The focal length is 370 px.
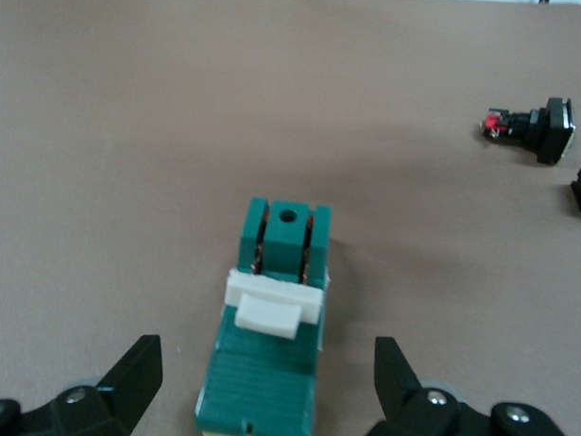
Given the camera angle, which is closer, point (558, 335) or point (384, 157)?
point (558, 335)

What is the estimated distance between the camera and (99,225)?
0.747 ft

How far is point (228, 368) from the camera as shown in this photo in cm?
14.1

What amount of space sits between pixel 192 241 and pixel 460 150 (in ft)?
0.726

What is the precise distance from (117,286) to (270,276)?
91 mm

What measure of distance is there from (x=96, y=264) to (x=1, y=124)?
0.187 metres

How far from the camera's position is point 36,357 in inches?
6.72

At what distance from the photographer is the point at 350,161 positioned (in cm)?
28.0

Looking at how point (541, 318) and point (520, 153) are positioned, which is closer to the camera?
point (541, 318)

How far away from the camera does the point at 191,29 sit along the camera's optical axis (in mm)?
446

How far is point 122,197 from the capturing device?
0.245m

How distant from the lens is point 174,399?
16.0cm

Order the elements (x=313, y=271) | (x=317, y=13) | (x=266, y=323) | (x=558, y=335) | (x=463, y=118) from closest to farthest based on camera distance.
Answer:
(x=266, y=323) → (x=313, y=271) → (x=558, y=335) → (x=463, y=118) → (x=317, y=13)

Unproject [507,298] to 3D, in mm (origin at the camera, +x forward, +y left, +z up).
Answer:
(202, -121, -45)

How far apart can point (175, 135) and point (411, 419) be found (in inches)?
10.42

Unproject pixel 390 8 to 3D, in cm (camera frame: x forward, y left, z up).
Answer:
(52.8, -14.5, 30.5)

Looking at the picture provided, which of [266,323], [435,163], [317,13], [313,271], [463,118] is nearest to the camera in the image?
[266,323]

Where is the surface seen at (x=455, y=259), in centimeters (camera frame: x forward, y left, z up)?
(22.0, -10.0, -2.5)

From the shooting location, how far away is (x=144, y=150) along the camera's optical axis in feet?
0.919

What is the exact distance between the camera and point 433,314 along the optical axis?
193mm

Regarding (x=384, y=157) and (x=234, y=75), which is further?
(x=234, y=75)

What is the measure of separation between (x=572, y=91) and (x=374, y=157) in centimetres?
25.4

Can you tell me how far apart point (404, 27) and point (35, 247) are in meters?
0.478
